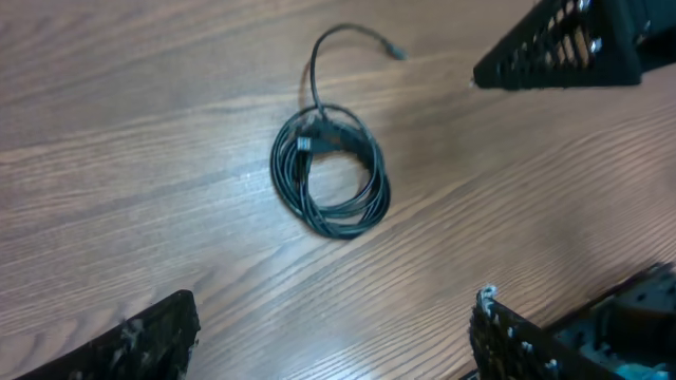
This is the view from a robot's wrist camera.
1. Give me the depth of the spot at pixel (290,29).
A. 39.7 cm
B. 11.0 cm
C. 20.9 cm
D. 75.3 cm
A
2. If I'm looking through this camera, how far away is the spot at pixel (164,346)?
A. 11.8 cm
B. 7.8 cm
B
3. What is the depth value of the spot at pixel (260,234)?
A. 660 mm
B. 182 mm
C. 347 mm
C
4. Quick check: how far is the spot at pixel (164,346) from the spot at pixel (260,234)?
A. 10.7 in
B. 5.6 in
A
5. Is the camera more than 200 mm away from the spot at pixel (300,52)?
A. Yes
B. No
A
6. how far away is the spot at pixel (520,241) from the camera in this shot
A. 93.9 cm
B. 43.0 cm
B
